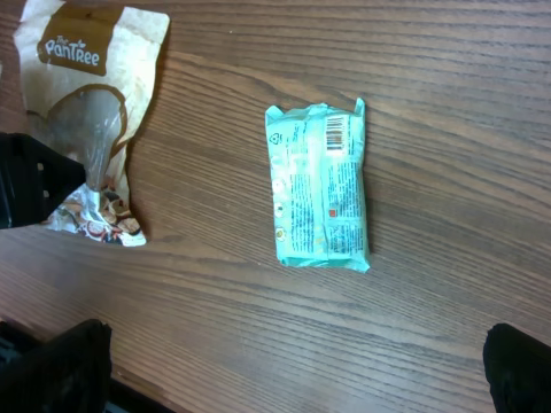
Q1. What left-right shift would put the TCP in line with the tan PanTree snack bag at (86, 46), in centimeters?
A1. Left by 19.0 centimeters.

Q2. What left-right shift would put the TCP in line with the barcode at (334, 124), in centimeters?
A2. Right by 1.9 centimeters.

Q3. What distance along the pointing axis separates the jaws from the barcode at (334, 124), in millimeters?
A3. 196 millimeters.

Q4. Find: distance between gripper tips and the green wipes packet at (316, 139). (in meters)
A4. 0.196 meters.

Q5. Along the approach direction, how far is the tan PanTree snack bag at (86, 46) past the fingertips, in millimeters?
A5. 270 millimeters.

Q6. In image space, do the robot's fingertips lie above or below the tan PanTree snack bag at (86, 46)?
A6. Below.

